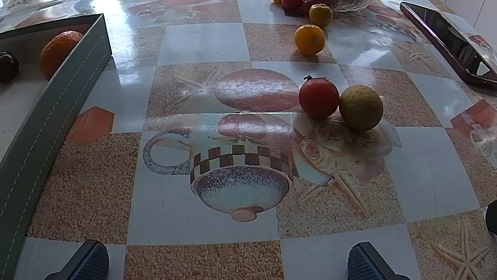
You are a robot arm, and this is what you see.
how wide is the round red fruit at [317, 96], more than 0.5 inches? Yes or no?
Yes
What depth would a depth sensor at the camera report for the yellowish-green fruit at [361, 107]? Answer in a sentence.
The depth of the yellowish-green fruit at [361, 107] is 5.7 inches.
